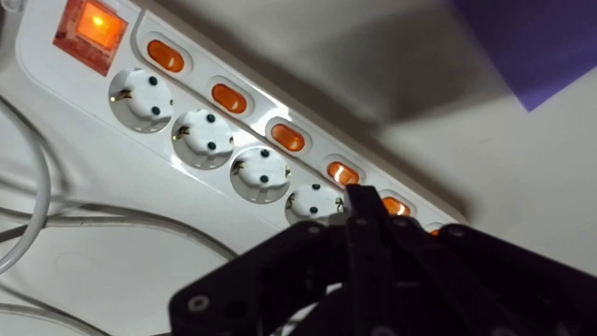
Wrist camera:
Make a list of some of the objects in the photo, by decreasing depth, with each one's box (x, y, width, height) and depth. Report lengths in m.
1. gray cable: [0, 283, 111, 53]; 0.325 m
2. white cable: [0, 303, 106, 33]; 0.319 m
3. gray cable: [0, 207, 238, 53]; 0.274 m
4. white cable: [0, 99, 51, 175]; 0.249 m
5. white power strip: [16, 0, 448, 229]; 0.216 m
6. purple paper: [450, 0, 147, 111]; 0.214 m

